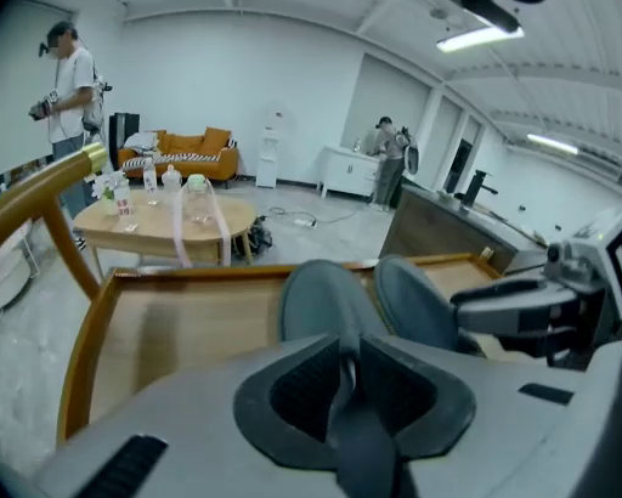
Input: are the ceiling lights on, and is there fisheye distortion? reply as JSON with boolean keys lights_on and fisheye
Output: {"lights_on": true, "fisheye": true}
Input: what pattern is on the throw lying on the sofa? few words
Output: black and white stripes
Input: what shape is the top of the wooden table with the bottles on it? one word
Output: oval
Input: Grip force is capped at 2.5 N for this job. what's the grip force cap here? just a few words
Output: 2.5 N max
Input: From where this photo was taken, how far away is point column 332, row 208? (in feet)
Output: about 8.1ft
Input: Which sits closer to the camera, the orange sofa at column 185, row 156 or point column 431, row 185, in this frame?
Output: the orange sofa at column 185, row 156
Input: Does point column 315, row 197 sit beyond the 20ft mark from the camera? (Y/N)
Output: N
